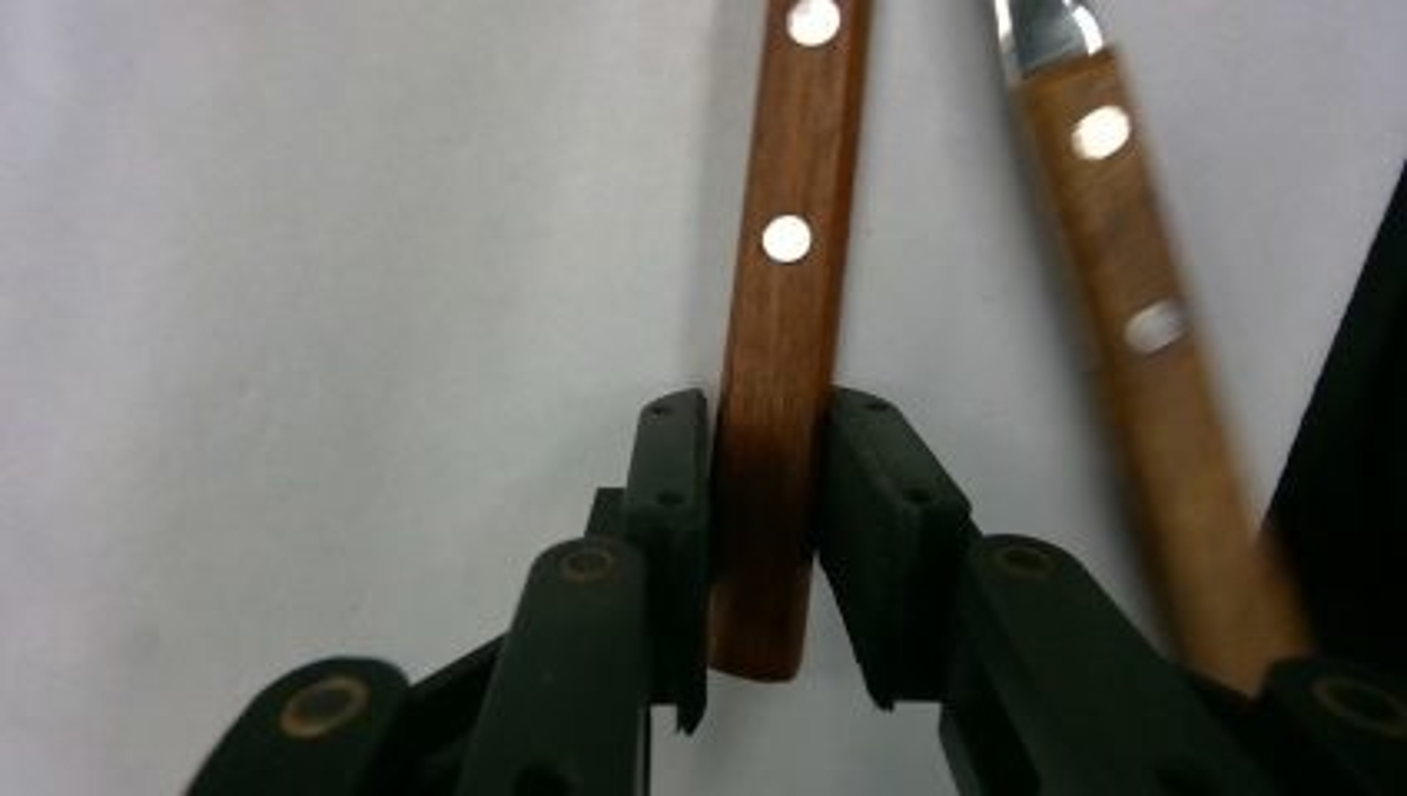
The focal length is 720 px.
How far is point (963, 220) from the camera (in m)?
0.106
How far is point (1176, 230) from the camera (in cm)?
10.6
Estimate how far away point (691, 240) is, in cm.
10.8
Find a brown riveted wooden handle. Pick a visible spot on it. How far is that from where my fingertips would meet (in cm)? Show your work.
Where the fingertips would meet: at (764, 446), depth ≈ 11.4 cm
Brown riveted wooden handle: at (778, 363), depth ≈ 8.9 cm
Forward = object depth - fingertip depth = 8.9 - 11.4 = -2.5 cm
Right of the fingertips ≈ 0.0 cm
Down from the fingertips ≈ -1.2 cm
Distance = sqrt(forward^2 + right^2 + down^2) = sqrt((-2.5)^2 + 0.0^2 + (-1.2)^2) = 2.8 cm
